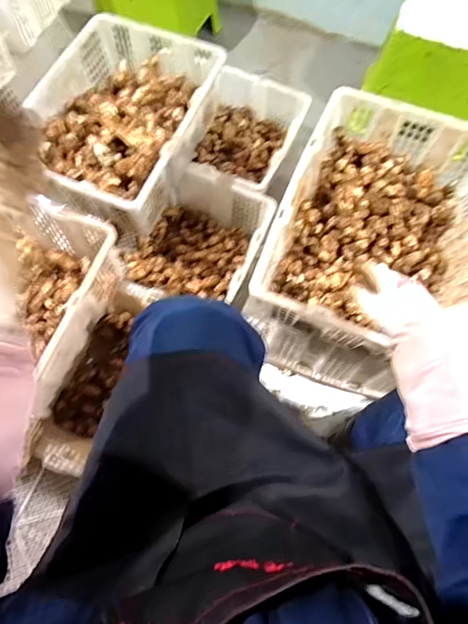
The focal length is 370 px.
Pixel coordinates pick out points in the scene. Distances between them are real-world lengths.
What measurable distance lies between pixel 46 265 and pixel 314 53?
1.239 meters

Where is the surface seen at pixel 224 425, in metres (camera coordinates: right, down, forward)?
(-0.010, 0.127, 0.409)

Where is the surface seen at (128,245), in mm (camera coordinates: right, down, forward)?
(-298, -190, 1039)

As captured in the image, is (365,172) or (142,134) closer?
(365,172)

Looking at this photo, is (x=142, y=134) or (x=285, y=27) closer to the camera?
(x=142, y=134)

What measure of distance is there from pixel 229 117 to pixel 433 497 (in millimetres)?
1082

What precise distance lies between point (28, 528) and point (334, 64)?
1.673 m

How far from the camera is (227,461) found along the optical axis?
403 millimetres

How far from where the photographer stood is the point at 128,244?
1039mm

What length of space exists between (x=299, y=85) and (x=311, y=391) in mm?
1099

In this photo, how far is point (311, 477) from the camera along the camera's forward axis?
15.66 inches

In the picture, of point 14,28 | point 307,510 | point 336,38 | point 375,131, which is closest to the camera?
point 307,510

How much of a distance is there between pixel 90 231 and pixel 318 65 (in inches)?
44.49

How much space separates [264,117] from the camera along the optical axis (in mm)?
1145

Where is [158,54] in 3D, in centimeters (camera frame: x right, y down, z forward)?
(-18.7, -64.0, 91.1)

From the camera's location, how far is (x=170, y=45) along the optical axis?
0.889 m

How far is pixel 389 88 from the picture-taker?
1.071 m

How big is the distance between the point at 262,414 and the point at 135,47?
3.205 ft

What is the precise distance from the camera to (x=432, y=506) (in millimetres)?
342

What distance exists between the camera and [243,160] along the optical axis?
1044 millimetres

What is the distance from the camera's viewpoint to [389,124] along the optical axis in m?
0.728

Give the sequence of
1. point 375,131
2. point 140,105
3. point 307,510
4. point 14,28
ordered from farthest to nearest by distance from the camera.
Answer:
point 14,28
point 140,105
point 375,131
point 307,510

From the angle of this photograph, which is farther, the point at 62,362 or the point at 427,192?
the point at 427,192
